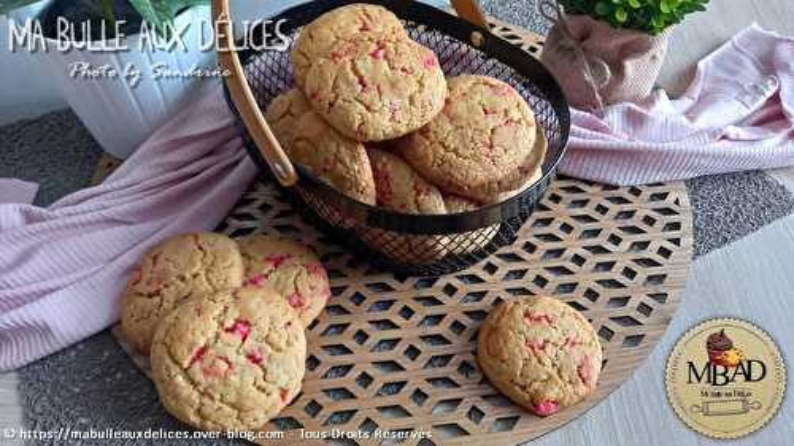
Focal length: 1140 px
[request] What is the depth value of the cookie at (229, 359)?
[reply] 0.607 m.
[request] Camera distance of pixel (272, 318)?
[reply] 0.624 m.
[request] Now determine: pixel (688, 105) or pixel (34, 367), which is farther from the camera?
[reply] Pixel (688, 105).
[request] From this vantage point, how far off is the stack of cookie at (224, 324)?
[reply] 0.615 m.
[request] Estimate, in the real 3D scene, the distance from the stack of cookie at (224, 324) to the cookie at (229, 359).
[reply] 0.020 m.
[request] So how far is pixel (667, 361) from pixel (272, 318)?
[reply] 0.235 m.
